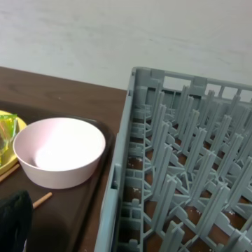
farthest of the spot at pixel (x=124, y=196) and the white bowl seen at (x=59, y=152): The white bowl seen at (x=59, y=152).
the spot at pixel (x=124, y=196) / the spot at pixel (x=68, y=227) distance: 78 mm.
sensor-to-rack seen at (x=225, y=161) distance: 337 mm.
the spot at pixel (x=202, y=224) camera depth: 249 mm.
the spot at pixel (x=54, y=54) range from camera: 590 mm.
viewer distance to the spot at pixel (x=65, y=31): 558 mm.
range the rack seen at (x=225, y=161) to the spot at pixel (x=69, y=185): 227 mm.
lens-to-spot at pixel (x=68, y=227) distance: 260 mm.
